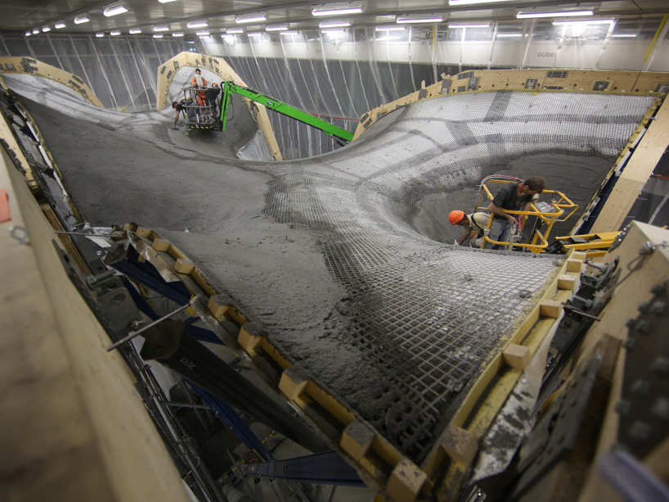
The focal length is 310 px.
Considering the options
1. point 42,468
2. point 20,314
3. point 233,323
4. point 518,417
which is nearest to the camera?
point 42,468

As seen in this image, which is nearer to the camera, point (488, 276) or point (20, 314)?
point (20, 314)

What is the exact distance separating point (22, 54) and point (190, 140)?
13354 mm

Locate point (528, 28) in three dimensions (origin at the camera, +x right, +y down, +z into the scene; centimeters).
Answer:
(464, -532, 750)

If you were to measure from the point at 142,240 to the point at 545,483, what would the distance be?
223cm

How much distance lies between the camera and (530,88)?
20.9 ft

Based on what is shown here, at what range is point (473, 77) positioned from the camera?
268 inches

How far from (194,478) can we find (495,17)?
1039 cm

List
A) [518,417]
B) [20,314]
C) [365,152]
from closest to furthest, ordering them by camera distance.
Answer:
[20,314], [518,417], [365,152]

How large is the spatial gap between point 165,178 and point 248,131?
751 cm

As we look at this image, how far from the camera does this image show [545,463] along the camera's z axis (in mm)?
771

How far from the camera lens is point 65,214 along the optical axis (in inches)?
116

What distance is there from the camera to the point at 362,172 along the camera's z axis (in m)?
5.20

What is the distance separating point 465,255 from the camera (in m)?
2.69

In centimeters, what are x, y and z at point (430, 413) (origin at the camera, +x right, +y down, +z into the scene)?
(37, 62, 121)

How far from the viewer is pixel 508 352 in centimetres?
124

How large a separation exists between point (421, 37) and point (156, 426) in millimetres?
10961

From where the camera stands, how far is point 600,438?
684 millimetres

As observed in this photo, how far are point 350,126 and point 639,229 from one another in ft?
42.0

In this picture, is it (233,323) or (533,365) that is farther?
(233,323)

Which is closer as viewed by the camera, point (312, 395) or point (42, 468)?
point (42, 468)

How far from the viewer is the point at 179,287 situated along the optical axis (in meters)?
2.07

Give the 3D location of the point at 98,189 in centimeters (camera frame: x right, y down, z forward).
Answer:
(-262, -68, 348)
